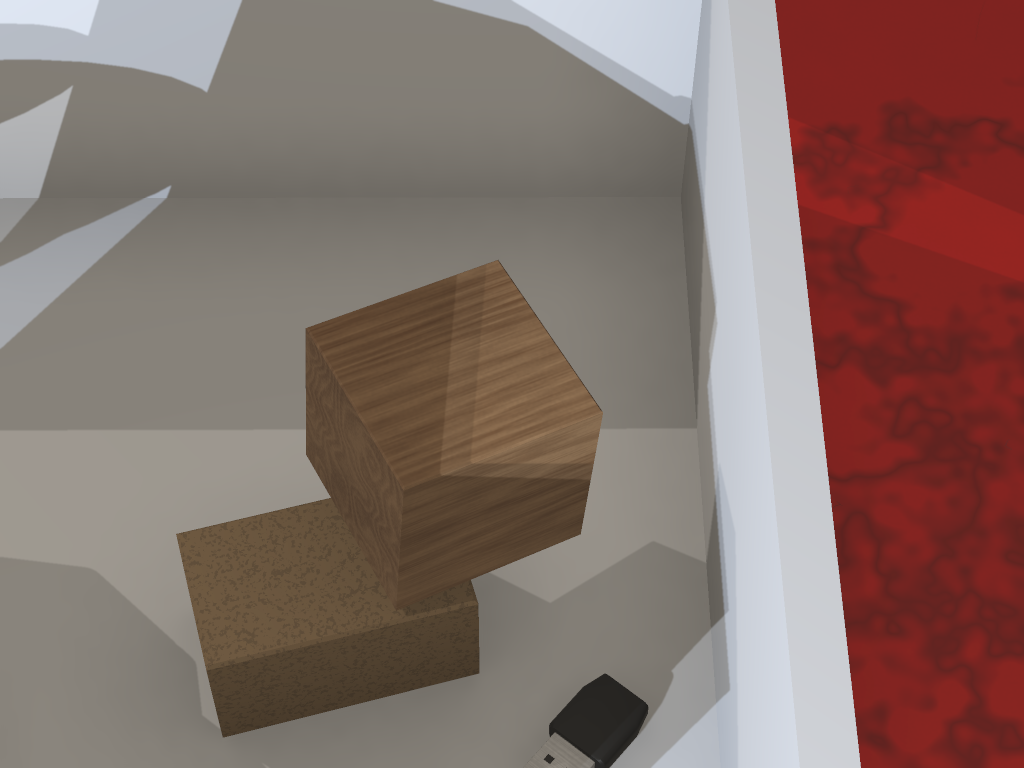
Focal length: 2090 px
From where this photo was taken, how far away is the box at (312,620)? Round it. Tell me briefly. About 47 centimeters from the camera.
Tell me how far it is between pixel (850,600) and the cube at (449,431). Round it. Tell me briefly. 13 centimeters
Tell me how far into the scene the cube at (449,431) sits, measured from the camera. Round it. Tell me briefly. The camera is 44 centimeters from the cube at (449,431).
How far is pixel (446,362) from me, looking through this camera? Round it. Tell me briefly. 45 centimeters, roughly.
Pixel (340,639) is how far from the camera? Round it. Tell me briefly. Close to 47 centimeters.
